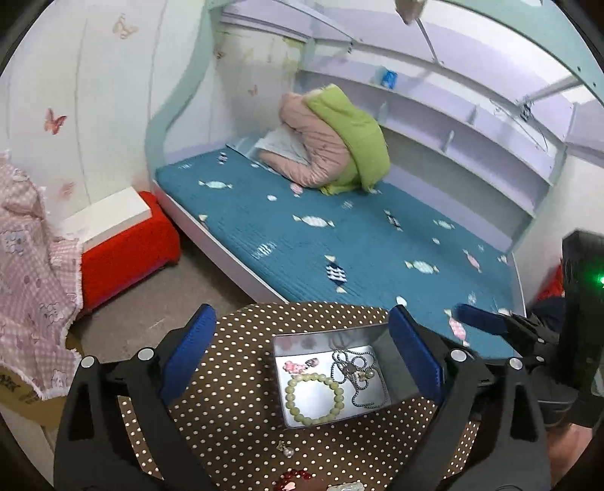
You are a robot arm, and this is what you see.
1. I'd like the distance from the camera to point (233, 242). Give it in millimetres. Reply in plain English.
From the lens, point (233, 242) is about 797 mm away.
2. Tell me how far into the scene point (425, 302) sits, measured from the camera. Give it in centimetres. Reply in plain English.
The distance from the camera to point (425, 302) is 73.7 cm.
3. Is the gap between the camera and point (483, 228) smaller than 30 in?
No.
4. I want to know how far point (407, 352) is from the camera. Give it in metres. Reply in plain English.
In camera coordinates, point (407, 352) has a depth of 0.086 m.
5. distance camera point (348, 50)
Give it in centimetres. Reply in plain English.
From the viewpoint of this photo, point (348, 50) is 114.5 cm away.
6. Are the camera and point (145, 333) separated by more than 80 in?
No.
